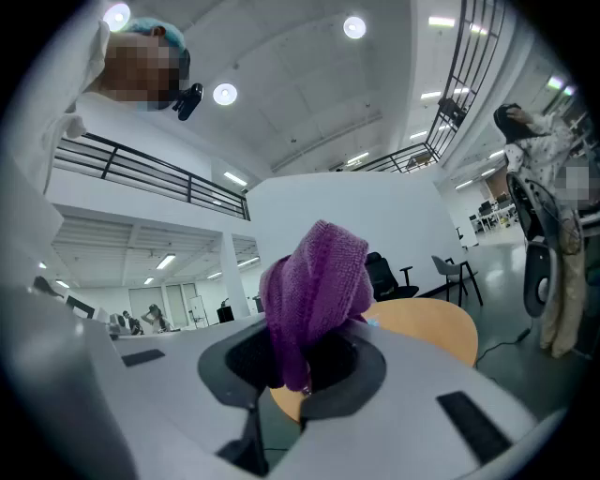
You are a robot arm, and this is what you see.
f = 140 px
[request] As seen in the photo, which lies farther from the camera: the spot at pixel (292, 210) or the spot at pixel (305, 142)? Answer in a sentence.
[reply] Depth comparison of the spot at pixel (292, 210) and the spot at pixel (305, 142): the farther is the spot at pixel (305, 142).
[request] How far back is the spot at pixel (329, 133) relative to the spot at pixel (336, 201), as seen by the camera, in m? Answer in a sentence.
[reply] Subtracting the depth of the spot at pixel (336, 201) from that of the spot at pixel (329, 133) gives 2.45 m.
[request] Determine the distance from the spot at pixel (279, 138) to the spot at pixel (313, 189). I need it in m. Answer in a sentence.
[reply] The straight-line distance between the spot at pixel (279, 138) and the spot at pixel (313, 189) is 3.74 m.
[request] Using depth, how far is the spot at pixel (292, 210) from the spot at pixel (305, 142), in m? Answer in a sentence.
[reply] The direct distance between the spot at pixel (292, 210) and the spot at pixel (305, 142) works out to 4.32 m.
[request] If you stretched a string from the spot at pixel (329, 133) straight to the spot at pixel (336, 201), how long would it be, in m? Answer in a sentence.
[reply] As the crow flies, the spot at pixel (329, 133) to the spot at pixel (336, 201) is 4.61 m.
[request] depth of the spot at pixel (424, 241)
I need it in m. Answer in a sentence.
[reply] From where the picture was taken, the spot at pixel (424, 241) is about 1.99 m away.
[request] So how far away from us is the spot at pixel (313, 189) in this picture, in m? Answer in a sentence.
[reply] The depth of the spot at pixel (313, 189) is 2.87 m.
